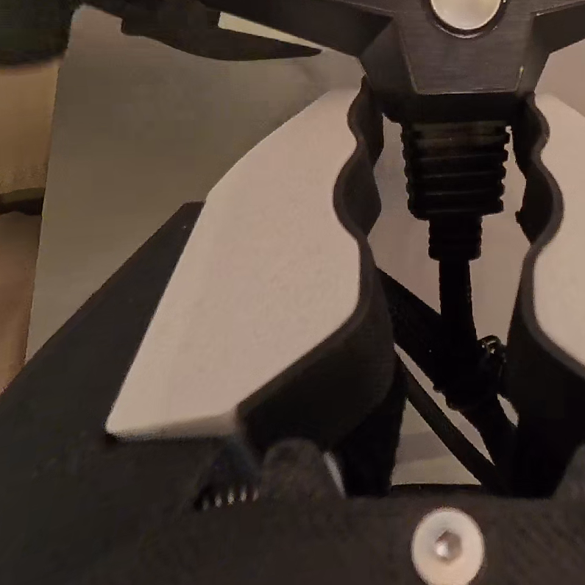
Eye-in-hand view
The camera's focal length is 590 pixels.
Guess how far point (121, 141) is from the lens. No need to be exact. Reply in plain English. Depth: 341 millimeters.
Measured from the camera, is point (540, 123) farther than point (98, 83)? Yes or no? No.
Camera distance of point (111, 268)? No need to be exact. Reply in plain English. Maybe 318 millimeters.
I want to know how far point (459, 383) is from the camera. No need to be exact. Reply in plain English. Point (459, 383) sits about 143 millimeters away.
